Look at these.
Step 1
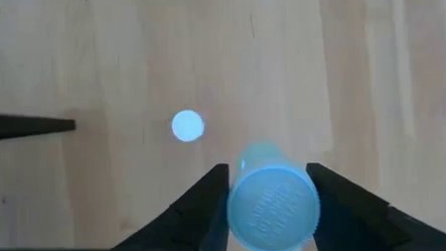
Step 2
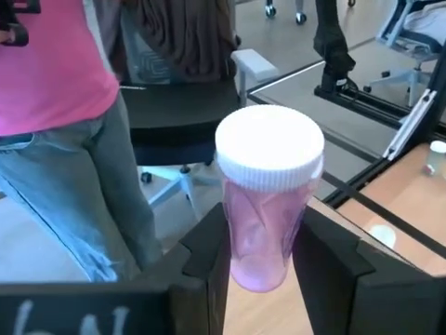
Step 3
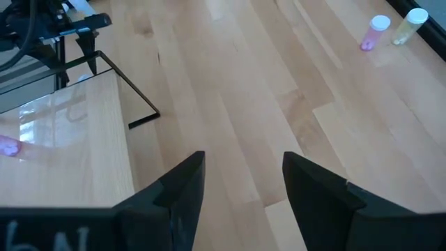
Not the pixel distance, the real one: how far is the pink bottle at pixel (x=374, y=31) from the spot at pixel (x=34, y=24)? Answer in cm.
roughly 53.1 centimetres
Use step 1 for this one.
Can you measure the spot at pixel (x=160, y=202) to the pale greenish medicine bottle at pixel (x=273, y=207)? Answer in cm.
roughly 27.2 centimetres
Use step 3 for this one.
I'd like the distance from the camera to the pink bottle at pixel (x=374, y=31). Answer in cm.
roughly 37.5 centimetres
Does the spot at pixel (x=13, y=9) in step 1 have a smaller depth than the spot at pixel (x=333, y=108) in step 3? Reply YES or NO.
YES
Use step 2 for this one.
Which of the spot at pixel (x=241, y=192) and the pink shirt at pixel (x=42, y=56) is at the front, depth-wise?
the spot at pixel (x=241, y=192)
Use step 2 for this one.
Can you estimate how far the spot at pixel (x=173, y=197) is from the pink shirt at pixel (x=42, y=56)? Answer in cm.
roughly 114.5 centimetres
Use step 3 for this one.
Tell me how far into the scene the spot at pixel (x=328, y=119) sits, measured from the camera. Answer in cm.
roughly 38.3 centimetres
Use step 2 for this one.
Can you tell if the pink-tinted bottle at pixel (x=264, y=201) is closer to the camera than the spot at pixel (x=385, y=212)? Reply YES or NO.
YES
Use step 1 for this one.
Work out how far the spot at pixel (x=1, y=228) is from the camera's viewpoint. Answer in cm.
roughly 33.2 centimetres
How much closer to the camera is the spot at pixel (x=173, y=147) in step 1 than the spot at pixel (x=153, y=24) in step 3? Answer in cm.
20.9 centimetres
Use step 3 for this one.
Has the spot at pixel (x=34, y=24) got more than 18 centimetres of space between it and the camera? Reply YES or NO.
YES
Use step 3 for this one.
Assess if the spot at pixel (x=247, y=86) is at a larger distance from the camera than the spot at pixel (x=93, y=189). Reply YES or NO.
YES
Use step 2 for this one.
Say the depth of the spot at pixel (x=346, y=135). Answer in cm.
roughly 202.6 centimetres
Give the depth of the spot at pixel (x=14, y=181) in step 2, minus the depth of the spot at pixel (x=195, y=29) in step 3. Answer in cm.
19.2 centimetres
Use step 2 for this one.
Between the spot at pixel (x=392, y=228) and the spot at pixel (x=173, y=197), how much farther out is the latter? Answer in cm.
roughly 122.0 centimetres
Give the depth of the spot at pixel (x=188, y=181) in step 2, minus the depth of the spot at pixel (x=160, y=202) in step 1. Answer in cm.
121.4 centimetres
